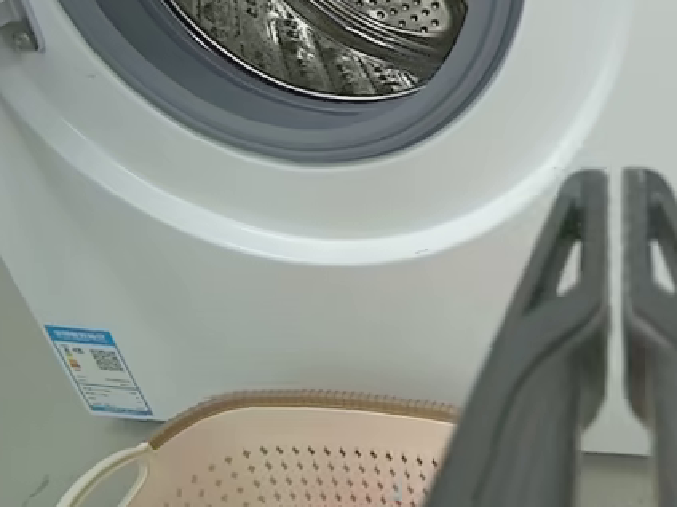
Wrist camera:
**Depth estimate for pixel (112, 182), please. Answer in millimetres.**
approx. 699 millimetres

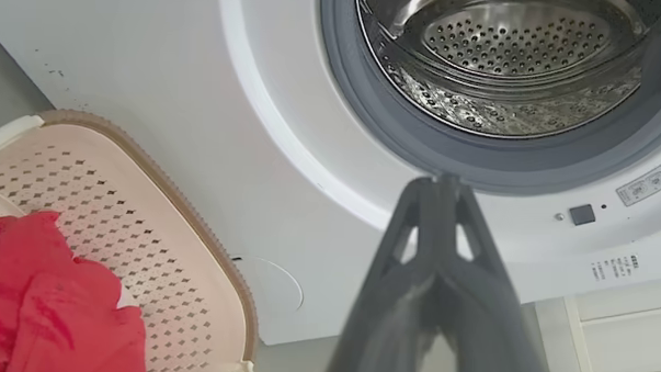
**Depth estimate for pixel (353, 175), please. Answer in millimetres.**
approx. 567 millimetres

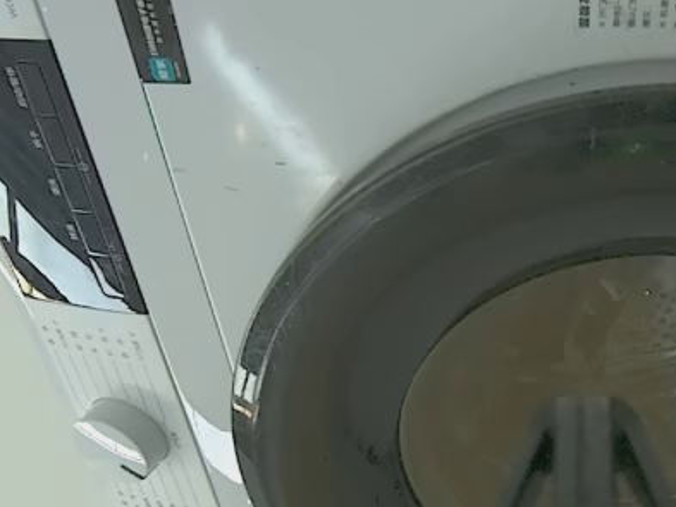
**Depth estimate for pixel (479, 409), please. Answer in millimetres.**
approx. 548 millimetres

